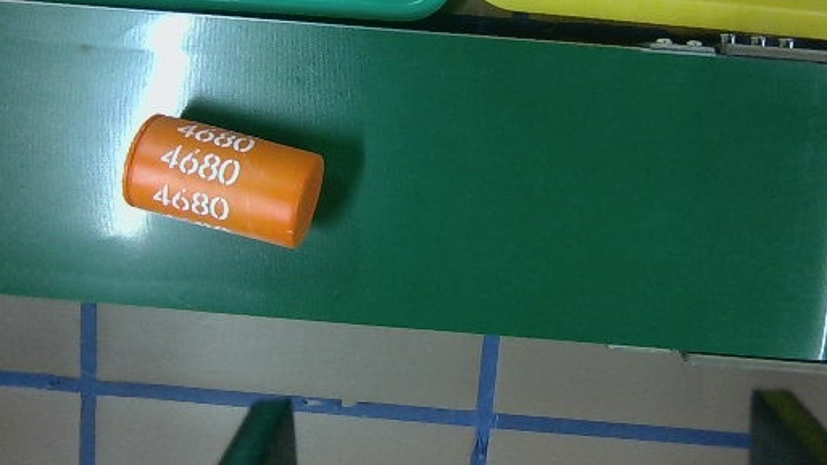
1. Would the orange cylinder at [199, 173] go between two walls 10 centimeters apart?
yes
